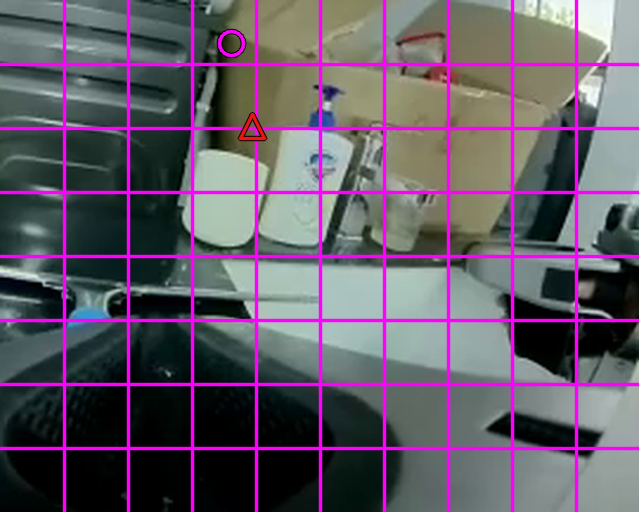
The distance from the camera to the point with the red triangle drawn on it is 613 millimetres.
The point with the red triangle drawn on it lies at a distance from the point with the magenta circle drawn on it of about 224 millimetres.
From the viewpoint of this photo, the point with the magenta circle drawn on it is 656 millimetres away.
